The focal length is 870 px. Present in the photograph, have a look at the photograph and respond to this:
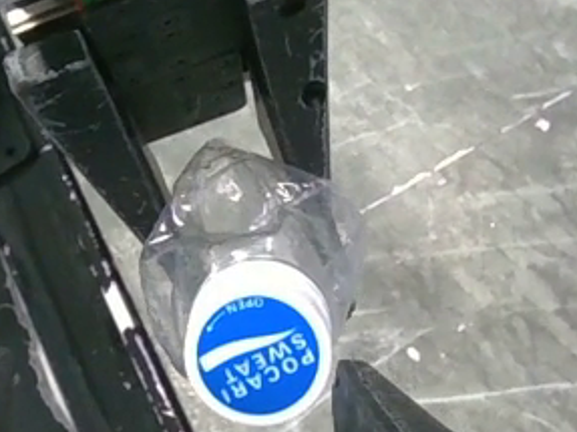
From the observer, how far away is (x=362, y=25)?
531 millimetres

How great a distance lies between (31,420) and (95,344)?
0.206 ft

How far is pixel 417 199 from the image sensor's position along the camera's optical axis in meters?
0.501

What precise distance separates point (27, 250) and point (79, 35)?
1.197 feet

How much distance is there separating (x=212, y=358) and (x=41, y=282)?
40.4 centimetres

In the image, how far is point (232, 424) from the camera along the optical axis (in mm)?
498

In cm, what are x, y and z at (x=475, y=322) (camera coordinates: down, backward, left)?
(5.8, -47.8, -9.9)

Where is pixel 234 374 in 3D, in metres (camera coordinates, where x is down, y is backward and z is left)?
(0.031, -0.169, 0.011)

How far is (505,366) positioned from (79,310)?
25.5 centimetres

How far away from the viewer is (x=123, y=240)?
1.771 ft

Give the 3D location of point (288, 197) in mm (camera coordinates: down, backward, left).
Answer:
(-5, -239, 1)

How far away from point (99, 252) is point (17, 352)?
83 mm

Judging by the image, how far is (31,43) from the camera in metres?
0.215

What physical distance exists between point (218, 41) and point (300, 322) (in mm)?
112

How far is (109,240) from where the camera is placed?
1.777 ft

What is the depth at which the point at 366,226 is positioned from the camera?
0.505m

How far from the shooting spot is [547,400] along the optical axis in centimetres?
46.1

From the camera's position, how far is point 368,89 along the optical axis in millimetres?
521

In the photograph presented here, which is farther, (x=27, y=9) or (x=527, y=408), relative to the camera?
(x=527, y=408)
